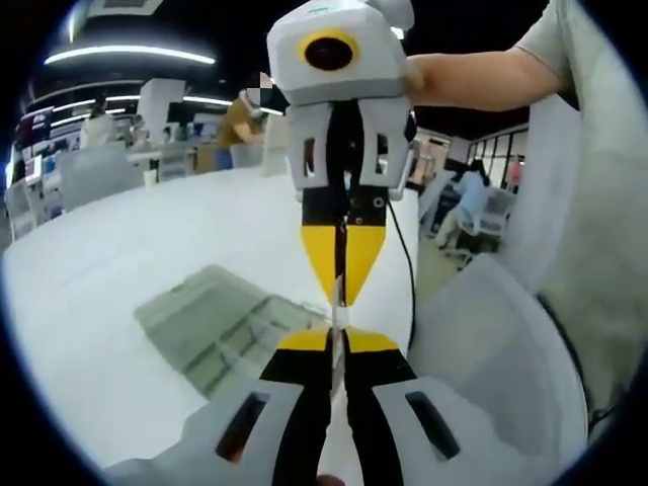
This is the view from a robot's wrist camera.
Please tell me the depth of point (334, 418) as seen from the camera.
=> about 164 mm
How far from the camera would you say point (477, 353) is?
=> about 183 mm
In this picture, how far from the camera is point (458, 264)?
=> about 2348 mm
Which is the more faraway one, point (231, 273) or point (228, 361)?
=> point (231, 273)
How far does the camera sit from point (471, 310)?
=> about 230 mm
